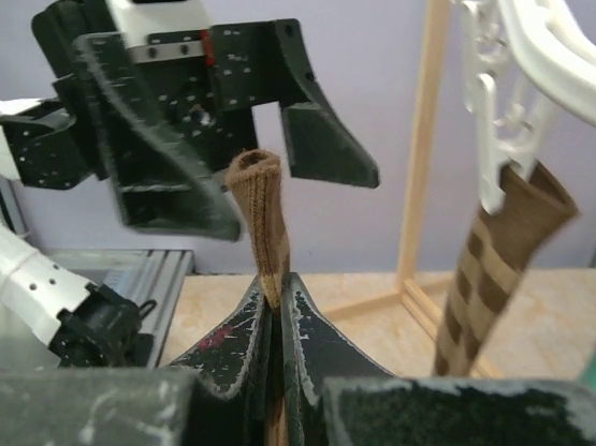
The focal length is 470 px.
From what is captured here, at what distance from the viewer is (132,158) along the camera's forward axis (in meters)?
0.228

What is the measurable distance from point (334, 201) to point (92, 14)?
538mm

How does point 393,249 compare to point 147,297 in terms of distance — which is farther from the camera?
point 393,249

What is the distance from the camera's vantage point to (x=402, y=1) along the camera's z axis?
2.008 feet

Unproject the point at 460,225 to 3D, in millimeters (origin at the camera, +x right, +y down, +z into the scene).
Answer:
(276, 5, 794)

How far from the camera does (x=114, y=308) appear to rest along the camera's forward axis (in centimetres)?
50.4

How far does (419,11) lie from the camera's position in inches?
24.36

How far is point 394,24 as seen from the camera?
62.7cm

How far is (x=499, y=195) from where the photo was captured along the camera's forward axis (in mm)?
180

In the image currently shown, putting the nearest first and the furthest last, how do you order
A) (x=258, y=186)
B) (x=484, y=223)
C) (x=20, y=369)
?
1. (x=258, y=186)
2. (x=484, y=223)
3. (x=20, y=369)

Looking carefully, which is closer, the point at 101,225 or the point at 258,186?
the point at 258,186

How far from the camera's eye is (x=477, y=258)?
0.644ft

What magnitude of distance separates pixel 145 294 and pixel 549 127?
0.668 m

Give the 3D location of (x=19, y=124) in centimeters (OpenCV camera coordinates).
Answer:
(-20.2, -7.1, 33.1)

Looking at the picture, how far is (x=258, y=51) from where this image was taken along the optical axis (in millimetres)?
283

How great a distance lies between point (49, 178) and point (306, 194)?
47.3 cm

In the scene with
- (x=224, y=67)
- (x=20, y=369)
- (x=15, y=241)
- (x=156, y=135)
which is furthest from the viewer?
(x=20, y=369)

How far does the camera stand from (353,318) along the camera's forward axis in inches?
26.96

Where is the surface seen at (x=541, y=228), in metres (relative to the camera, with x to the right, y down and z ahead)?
(0.085, 0.002, 0.161)

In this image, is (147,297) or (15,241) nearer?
(15,241)

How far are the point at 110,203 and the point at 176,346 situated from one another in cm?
28.8

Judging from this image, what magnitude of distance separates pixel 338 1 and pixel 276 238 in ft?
1.876

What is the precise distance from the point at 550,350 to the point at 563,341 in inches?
1.15
